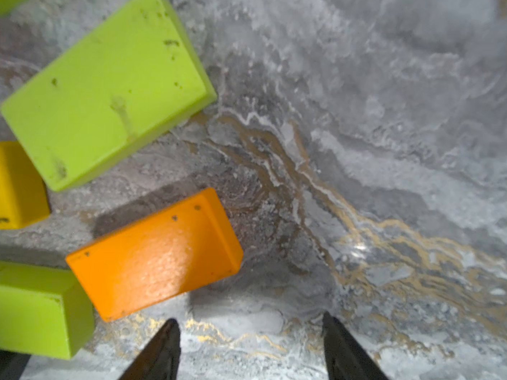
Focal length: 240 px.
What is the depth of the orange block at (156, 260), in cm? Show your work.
Real size ≈ 2.7 cm
Endpoints: (138, 221), (173, 296)
Size in pixels = √((173 - 138)² + (296 - 221)²) = 83 px
Depth = focal length × real size / size in pixels = 240 × 2.7 / 83 = 7.8 cm
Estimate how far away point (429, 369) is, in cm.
10.5
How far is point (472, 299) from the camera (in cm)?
9.6
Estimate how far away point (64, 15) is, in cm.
7.9
